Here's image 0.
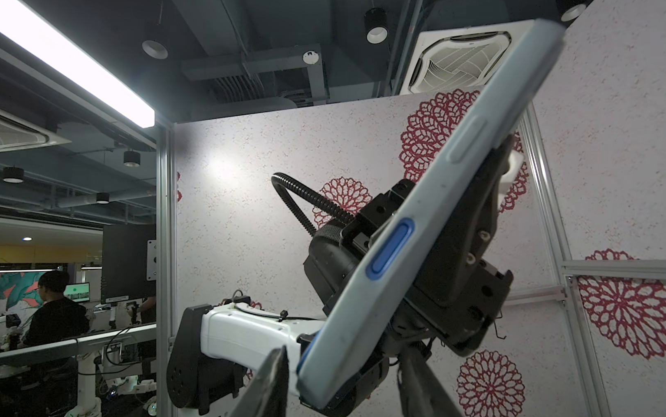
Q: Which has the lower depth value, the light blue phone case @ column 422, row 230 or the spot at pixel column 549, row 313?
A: The light blue phone case @ column 422, row 230
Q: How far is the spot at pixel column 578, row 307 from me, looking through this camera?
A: 66.9 centimeters
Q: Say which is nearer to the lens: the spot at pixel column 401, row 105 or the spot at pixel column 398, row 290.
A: The spot at pixel column 398, row 290
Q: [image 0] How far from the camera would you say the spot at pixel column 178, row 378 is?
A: 38.3 centimeters
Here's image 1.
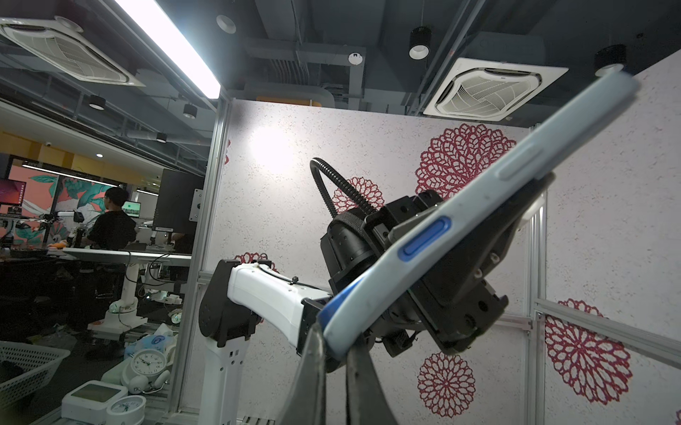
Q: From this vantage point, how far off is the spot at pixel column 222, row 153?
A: 79.6 centimeters
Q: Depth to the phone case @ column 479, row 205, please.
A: 8.4 centimeters
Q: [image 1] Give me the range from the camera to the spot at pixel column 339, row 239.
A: 26.3 centimeters
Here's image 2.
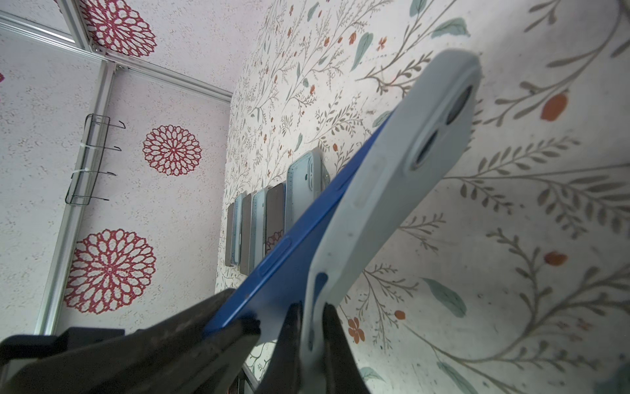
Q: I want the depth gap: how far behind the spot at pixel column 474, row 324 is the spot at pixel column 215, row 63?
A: 63.1 centimeters
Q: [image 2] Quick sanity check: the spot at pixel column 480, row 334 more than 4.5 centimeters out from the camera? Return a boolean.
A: True
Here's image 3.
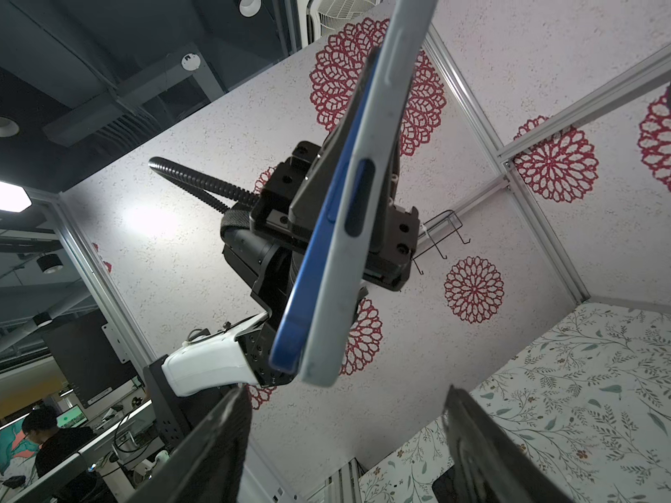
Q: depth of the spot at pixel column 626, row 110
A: 45.5 centimeters
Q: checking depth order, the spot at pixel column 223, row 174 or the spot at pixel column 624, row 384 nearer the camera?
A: The spot at pixel column 624, row 384
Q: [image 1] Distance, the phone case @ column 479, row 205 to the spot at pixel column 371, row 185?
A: 70.2 centimeters
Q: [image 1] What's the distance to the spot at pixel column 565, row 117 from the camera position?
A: 8.5 centimeters
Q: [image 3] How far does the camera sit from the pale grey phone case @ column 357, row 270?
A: 7.9 centimeters
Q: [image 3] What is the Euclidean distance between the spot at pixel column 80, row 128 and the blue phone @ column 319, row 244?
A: 312.4 centimeters
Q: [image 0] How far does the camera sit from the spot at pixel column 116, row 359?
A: 84.7 centimeters
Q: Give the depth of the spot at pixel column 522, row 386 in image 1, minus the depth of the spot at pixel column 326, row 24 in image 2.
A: 42.4 centimeters
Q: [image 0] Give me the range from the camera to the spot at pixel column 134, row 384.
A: 106.3 centimeters
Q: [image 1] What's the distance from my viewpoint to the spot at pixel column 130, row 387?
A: 71.1 centimeters
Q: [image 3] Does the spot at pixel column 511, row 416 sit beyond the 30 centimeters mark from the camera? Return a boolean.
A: True
